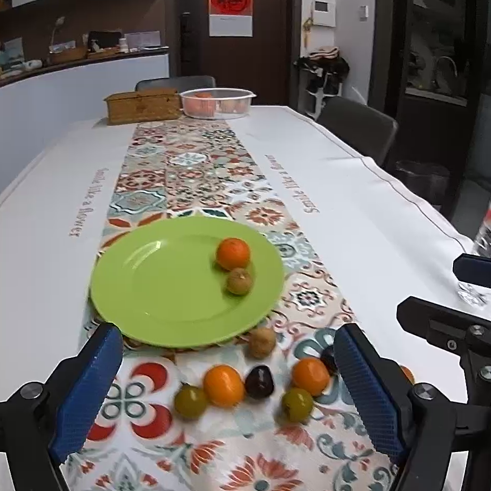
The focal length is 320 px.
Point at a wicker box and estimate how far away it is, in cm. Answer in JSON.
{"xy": [160, 103], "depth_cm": 99.8}
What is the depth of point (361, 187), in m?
0.586
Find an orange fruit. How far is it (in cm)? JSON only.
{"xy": [224, 389], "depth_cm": 23.1}
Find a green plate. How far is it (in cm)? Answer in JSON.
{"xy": [158, 283], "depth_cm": 35.7}
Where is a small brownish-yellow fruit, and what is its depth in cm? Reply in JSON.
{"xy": [238, 281], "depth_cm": 32.8}
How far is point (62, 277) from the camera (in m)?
0.369
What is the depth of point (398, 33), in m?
1.463
